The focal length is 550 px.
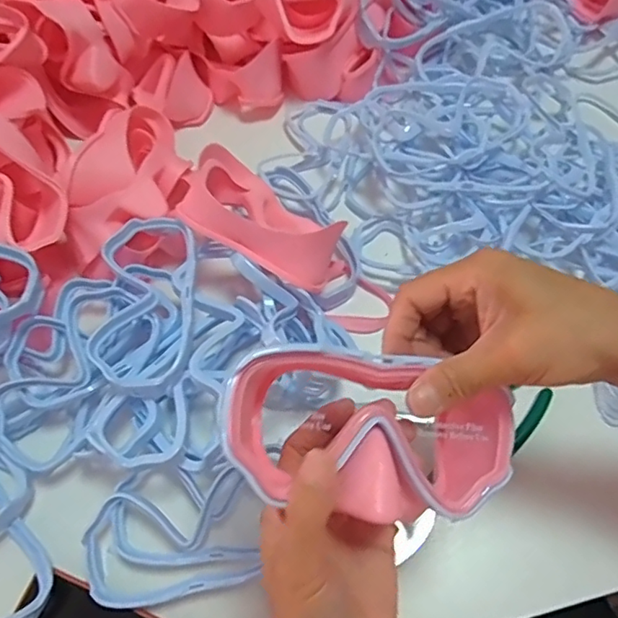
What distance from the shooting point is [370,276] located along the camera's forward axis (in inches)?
19.60

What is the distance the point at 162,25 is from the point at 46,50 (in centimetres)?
12.1

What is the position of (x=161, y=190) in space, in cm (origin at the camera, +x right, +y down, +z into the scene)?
(-12.9, -10.4, 47.9)

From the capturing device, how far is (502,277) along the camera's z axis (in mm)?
260

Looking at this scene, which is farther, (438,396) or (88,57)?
(88,57)

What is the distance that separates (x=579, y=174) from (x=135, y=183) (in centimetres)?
40.4

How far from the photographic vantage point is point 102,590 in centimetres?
37.1

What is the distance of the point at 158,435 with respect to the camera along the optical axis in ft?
1.34

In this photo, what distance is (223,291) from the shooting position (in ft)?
1.65

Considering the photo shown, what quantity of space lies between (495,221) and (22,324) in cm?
40.8

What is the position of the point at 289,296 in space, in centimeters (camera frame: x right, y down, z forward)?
(-1.6, -1.0, 44.8)

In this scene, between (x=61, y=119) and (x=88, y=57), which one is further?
(x=61, y=119)

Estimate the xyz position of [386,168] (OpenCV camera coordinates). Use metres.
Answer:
(0.070, -0.128, 0.505)

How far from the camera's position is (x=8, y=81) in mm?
489

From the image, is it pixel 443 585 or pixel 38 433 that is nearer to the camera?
pixel 443 585

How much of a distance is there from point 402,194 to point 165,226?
0.23 meters

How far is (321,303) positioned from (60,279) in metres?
0.24

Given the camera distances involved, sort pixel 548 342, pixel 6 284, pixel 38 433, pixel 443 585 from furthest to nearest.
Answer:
pixel 6 284 → pixel 38 433 → pixel 443 585 → pixel 548 342

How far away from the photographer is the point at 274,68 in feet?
1.90

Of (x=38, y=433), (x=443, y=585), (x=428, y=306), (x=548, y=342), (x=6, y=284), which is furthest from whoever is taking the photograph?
(x=6, y=284)

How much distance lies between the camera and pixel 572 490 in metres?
0.42

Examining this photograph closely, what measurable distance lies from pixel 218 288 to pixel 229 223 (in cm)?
8.7

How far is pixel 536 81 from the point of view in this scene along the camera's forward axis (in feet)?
1.86
